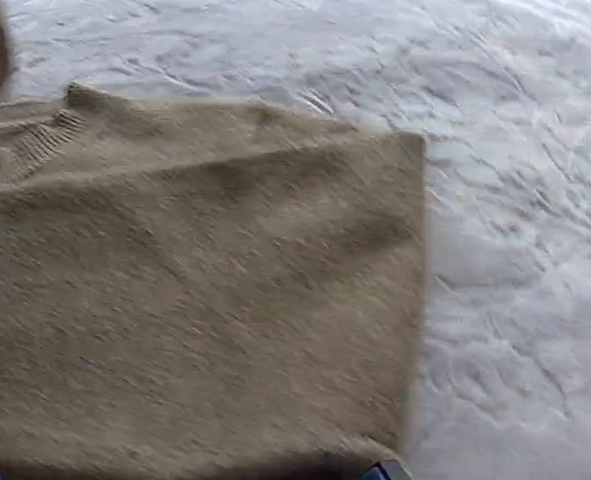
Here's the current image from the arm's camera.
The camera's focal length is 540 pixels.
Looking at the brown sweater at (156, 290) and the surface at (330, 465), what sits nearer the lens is the surface at (330, 465).
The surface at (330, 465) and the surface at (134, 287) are 8.5 centimetres apart.
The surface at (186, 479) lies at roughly 12.5 centimetres from the camera.
